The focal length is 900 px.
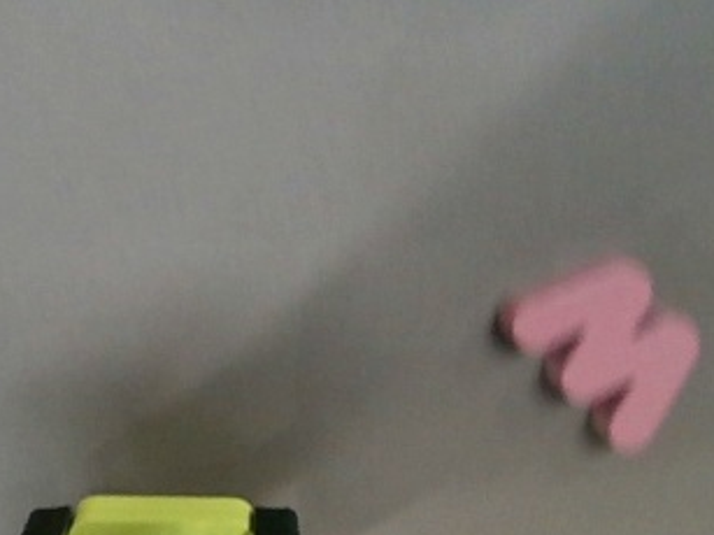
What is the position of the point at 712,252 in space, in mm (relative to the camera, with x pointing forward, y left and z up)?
(177, -65, 3)

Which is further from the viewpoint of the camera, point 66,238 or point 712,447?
point 712,447

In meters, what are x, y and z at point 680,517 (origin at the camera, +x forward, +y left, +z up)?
(0.190, -0.063, -0.049)

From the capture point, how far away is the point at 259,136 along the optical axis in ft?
0.509

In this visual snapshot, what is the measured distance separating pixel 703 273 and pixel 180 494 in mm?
106

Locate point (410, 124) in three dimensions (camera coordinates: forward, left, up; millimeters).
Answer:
(160, -9, 25)

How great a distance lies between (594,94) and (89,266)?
0.095 metres

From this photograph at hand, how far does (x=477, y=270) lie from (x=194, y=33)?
0.067 m

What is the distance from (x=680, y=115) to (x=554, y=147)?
2.3 cm

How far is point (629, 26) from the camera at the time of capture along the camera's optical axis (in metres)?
0.164

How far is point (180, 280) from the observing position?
159 millimetres

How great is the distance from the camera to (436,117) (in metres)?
0.161

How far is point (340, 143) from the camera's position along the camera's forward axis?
0.520 ft

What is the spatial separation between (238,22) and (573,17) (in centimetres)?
5.8

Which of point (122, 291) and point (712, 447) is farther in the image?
point (712, 447)

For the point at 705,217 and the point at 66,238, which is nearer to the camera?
the point at 66,238

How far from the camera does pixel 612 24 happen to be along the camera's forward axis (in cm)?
16.3

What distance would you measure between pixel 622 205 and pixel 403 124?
44mm

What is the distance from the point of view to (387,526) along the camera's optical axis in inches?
7.05

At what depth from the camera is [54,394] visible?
0.526ft

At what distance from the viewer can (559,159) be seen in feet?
0.549
